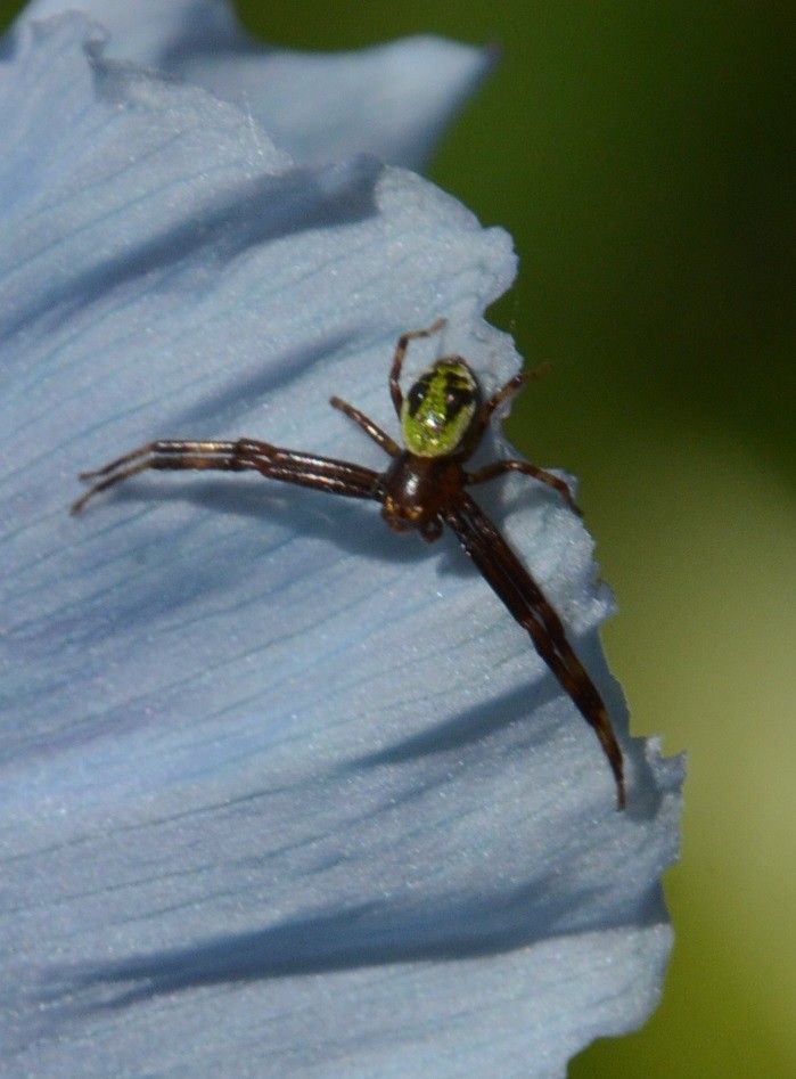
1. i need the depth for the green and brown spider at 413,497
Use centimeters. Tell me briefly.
Approximately 6.7 cm.
